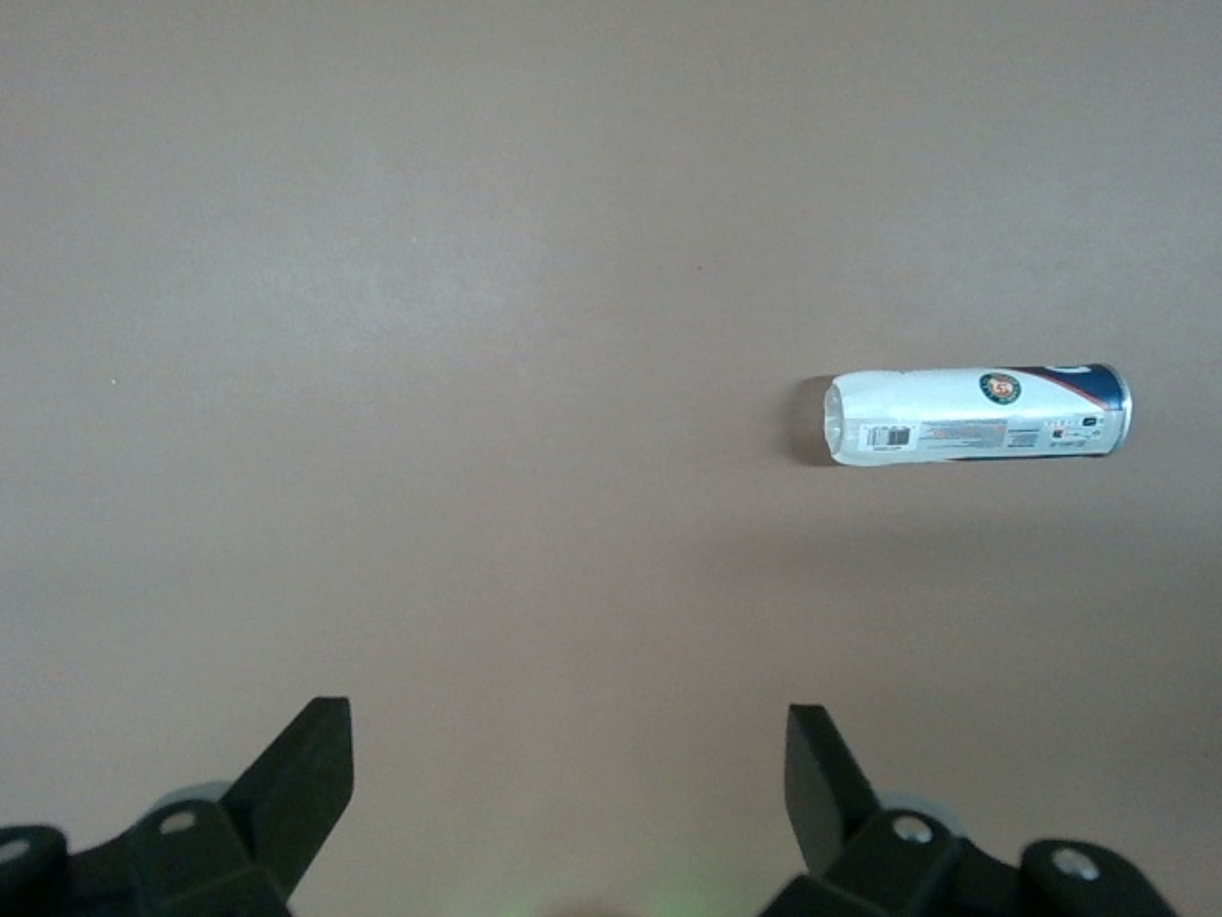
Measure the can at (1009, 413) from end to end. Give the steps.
Physical size ≈ 22.5 cm
Opposite edges: (825, 420), (1130, 409)
Apparent size = sqrt((1130 - 825)^2 + (420 - 409)^2) = 305 px
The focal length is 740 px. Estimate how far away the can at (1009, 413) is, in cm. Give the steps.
Depth = focal length * physical size / apparent size = 740 * 22.5 / 305 = 54.6 cm
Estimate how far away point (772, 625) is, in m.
0.654
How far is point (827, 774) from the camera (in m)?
0.122
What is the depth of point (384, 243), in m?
0.607
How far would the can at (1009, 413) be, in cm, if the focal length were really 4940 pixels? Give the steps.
Depth = focal length * physical size / apparent size = 4940 * 22.5 / 305 = 364.4 cm
